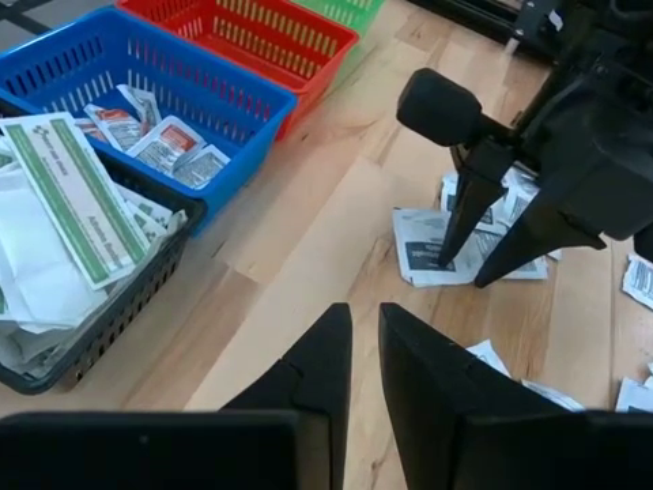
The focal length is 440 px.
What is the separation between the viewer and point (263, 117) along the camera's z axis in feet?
0.993

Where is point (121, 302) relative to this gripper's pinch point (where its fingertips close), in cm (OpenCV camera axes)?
(-9.7, 0.4, 7.6)

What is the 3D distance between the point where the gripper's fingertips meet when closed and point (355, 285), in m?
0.170

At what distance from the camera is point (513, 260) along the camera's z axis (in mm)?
278

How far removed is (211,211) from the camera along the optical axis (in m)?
0.264

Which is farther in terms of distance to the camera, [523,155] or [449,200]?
[449,200]

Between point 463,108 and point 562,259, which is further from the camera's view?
point 562,259

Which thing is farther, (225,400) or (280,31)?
(280,31)

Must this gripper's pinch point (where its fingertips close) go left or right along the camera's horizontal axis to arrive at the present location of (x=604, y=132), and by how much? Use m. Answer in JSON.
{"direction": "right", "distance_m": 0.113}

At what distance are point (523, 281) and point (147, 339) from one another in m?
0.250

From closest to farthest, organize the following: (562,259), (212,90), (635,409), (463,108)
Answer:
(463,108)
(635,409)
(212,90)
(562,259)

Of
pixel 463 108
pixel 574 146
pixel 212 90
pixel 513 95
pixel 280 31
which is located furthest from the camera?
pixel 513 95

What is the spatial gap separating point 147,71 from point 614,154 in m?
0.297

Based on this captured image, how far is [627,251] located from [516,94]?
210mm

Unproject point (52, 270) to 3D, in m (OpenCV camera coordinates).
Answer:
(-0.120, 0.011, 0.191)

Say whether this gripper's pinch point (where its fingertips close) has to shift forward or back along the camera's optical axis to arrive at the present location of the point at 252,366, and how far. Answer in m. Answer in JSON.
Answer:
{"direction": "forward", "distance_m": 0.123}

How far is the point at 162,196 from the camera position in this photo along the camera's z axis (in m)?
0.225

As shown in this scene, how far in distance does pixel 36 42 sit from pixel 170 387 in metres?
0.219

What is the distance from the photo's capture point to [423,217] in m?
0.327

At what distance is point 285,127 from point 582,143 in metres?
0.201

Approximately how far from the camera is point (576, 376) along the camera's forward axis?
27.4 centimetres

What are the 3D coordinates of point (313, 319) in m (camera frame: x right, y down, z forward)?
(-0.008, 0.043, 0.258)

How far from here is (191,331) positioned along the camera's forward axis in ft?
0.776

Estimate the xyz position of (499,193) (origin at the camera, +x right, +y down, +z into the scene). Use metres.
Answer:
(0.100, -0.029, 0.253)

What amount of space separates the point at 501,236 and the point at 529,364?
0.100 m

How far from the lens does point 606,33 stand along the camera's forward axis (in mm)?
211

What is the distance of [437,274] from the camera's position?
298mm
